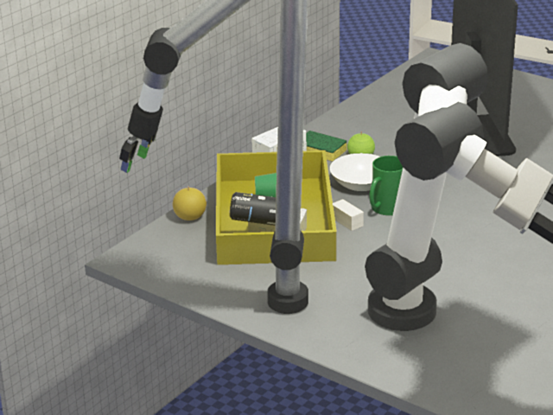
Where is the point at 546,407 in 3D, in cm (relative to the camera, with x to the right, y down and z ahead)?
(49.8, 36.9, 246.5)

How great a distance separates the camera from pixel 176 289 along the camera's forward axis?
2829mm

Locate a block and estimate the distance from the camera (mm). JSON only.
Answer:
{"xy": [347, 214], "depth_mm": 3015}

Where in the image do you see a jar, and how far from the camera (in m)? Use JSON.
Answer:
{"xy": [253, 208], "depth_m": 2.902}

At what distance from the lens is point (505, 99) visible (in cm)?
308.2

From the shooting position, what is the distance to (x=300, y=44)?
2.46 m

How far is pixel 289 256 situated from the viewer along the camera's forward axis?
267.7 cm

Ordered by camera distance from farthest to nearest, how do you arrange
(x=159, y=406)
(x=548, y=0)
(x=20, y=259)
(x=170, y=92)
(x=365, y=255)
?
(x=548, y=0) > (x=159, y=406) > (x=170, y=92) > (x=20, y=259) > (x=365, y=255)

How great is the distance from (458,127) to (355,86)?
3.56 metres

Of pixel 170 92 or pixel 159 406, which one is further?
pixel 159 406

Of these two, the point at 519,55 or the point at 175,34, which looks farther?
the point at 519,55

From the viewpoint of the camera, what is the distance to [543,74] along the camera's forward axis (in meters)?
5.91

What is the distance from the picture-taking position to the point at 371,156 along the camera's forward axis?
3250 millimetres

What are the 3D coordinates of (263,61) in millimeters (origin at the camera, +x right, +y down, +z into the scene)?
(-38, -417, 3827)

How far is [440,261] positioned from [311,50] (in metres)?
1.48

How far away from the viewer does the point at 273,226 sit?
9.738ft

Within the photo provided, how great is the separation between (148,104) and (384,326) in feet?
2.14

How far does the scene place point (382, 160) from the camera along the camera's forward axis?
309.3 centimetres

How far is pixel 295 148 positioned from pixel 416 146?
13.48 inches
